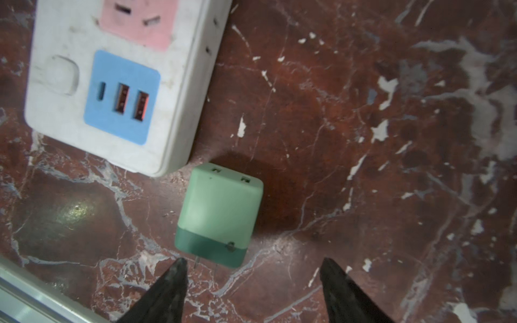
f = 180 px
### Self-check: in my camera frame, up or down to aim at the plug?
Up, toward the plug.

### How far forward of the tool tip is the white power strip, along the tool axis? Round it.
Around 3 centimetres to go.

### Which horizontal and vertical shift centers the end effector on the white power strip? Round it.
About 7 centimetres left and 8 centimetres up.

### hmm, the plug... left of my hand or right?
Looks like left.

